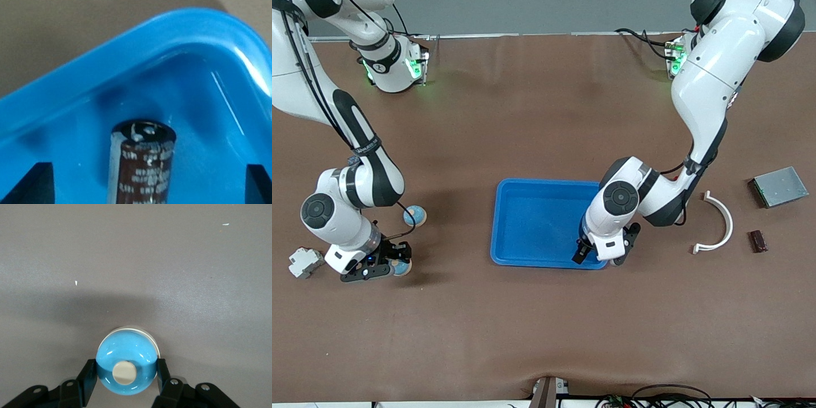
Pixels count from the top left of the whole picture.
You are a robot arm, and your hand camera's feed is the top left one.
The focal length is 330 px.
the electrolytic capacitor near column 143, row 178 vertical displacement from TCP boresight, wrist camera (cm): 1.2 up
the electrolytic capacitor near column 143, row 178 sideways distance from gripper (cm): 0.1 left
